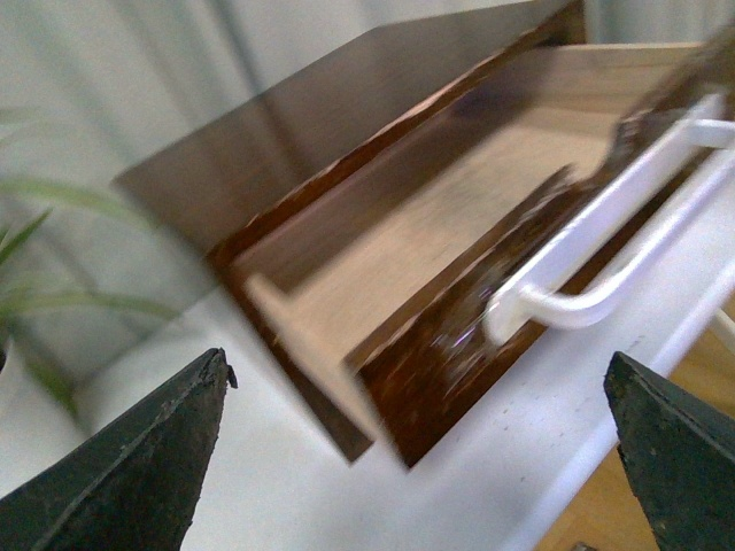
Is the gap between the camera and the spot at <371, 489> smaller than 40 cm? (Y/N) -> Y
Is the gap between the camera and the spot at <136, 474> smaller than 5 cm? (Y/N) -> N
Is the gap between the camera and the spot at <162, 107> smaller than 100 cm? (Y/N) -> Y
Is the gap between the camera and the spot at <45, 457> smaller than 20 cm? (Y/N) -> N
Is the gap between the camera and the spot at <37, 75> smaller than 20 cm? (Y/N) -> N
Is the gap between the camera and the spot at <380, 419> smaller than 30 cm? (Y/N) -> Y
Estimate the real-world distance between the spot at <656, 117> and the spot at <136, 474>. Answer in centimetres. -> Looks like 27.2 cm.
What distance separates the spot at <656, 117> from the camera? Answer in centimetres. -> About 23.3 cm.
